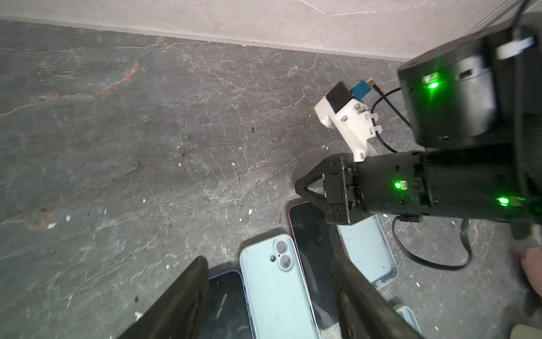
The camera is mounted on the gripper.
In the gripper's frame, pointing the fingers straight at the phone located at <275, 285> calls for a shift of 0.008 meters right and 0.155 meters down.
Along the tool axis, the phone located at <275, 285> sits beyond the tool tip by 0.089 meters.
